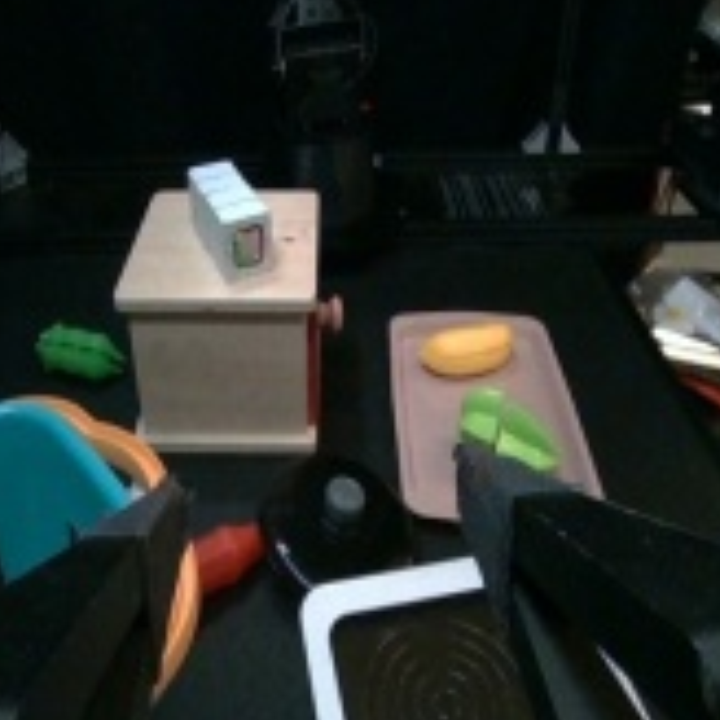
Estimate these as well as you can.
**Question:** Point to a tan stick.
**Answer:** The camera can't see the tan stick from here.

